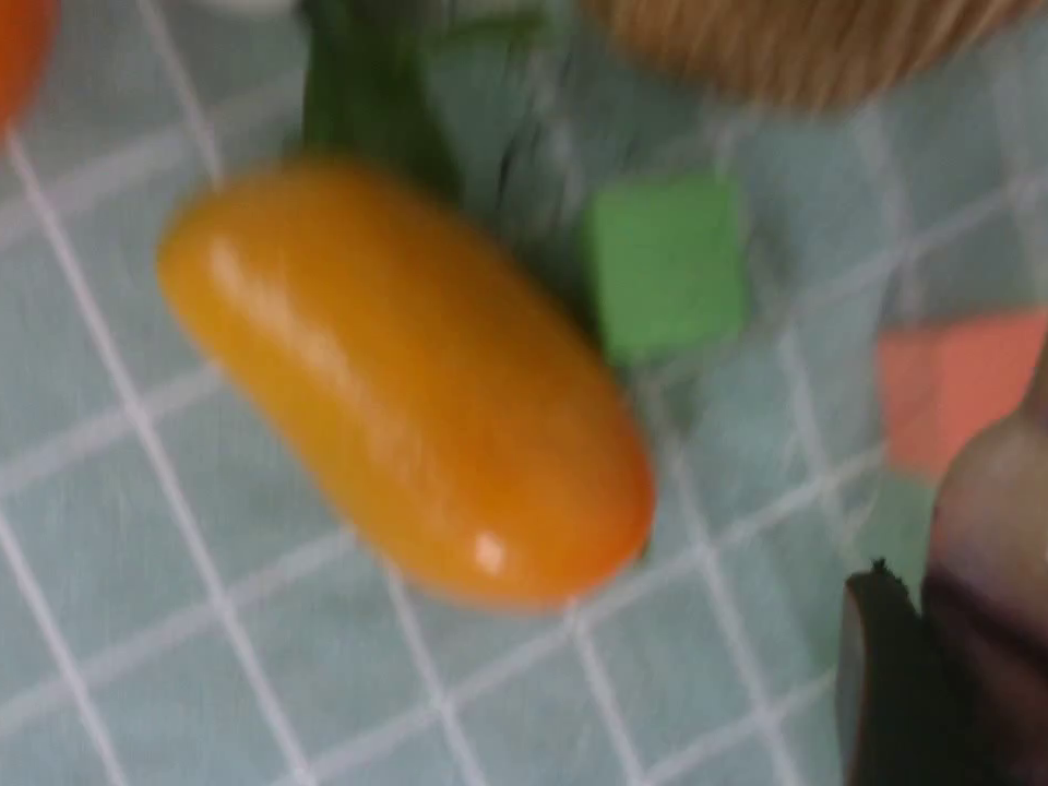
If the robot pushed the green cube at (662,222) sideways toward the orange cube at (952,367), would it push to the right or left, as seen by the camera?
Right.
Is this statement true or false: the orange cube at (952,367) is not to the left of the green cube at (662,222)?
True.
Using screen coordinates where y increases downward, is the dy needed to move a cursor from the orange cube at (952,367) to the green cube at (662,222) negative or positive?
Negative.
